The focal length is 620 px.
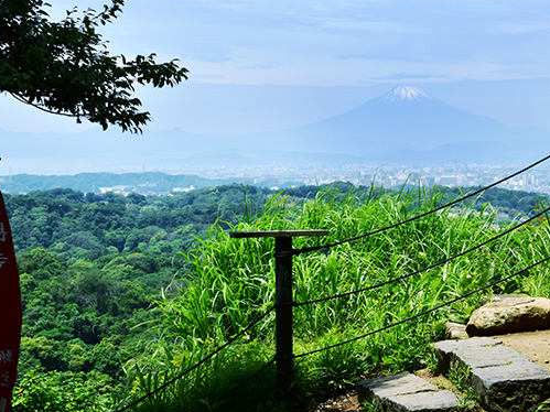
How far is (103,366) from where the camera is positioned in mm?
15933

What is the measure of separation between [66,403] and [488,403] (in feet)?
22.5

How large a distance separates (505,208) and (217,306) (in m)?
3.63

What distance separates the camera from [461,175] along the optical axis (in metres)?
10.0

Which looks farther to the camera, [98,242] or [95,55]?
[98,242]

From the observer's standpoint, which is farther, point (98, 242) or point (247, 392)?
point (98, 242)

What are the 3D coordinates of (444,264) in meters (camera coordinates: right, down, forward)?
(1.50, 0.52, 5.44)

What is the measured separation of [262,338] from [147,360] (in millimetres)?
1034

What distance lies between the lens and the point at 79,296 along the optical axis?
20.3 m

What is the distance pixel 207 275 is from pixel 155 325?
72cm

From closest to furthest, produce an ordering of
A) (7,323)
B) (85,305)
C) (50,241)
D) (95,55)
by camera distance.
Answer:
(7,323), (95,55), (85,305), (50,241)

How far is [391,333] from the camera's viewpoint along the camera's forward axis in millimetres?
4409

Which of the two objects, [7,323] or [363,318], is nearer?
[7,323]

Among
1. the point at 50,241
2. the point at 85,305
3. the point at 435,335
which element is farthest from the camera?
the point at 50,241

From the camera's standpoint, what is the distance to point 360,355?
426 centimetres

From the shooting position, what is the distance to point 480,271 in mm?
5449

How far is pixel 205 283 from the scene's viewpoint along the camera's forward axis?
5.63 metres

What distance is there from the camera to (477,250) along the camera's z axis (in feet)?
18.8

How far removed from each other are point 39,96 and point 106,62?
73cm

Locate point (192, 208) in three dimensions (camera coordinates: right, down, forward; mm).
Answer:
(-4260, 143, 31818)

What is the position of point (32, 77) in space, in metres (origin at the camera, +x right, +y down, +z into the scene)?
(-1.91, -1.01, 4.86)

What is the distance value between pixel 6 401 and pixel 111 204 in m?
29.9

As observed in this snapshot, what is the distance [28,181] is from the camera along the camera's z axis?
226 ft
